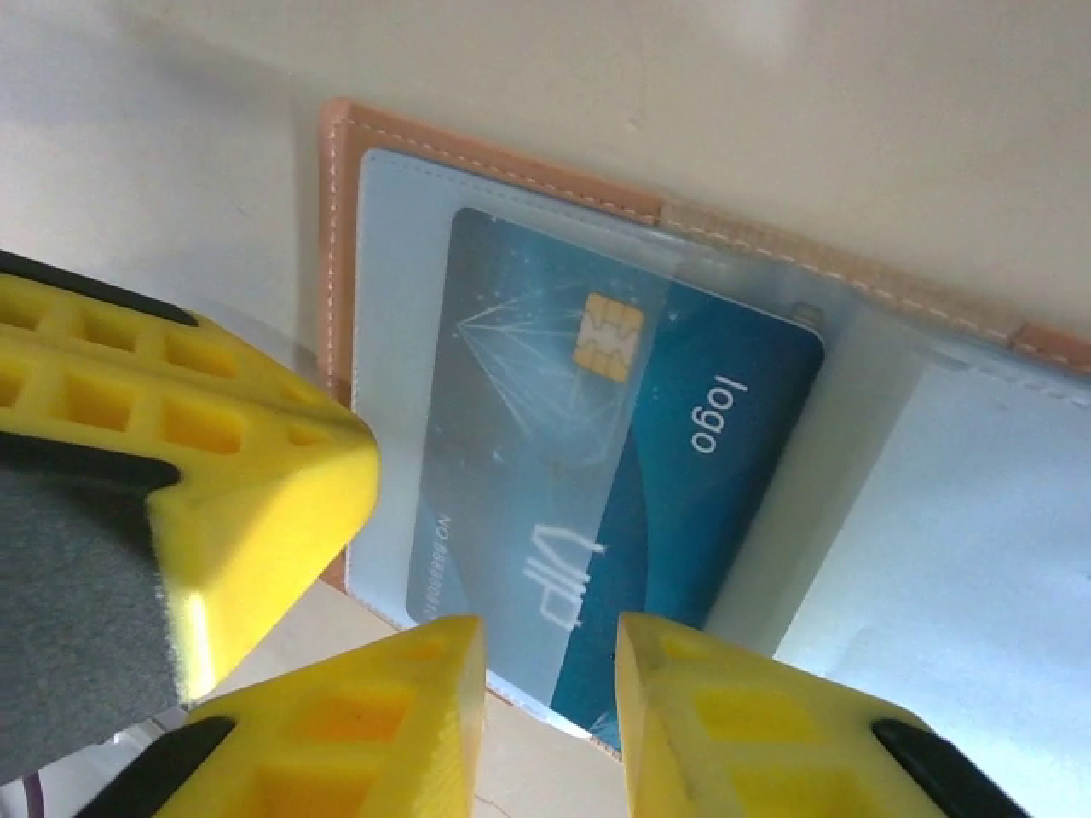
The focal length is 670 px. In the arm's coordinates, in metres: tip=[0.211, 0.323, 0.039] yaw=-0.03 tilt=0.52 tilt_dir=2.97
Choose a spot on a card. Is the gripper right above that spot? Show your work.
Card: at (597, 462)
Spot straight below the gripper: (606, 579)
Offset right in the image: about -0.004 m
Offset up in the image: about 0.020 m
Image right, in the arm's axes = (cos(yaw), sin(yaw)) = (cos(-0.03), sin(-0.03)) = (1.000, -0.030)
Image up, in the arm's axes = (-sin(yaw), cos(yaw)) = (0.030, 1.000)
Move = offset right * image right + offset up * image up = -0.004 * (1.000, -0.030) + 0.020 * (0.030, 1.000) = (-0.003, 0.020) m
Target = tip + move = (0.211, 0.323) + (-0.003, 0.020) = (0.208, 0.343) m
Distance to move = sqrt((-0.003)^2 + 0.020^2) = 0.02022 m
Lined up (within 0.02 m)? 0.02022 >= 0.02, so no
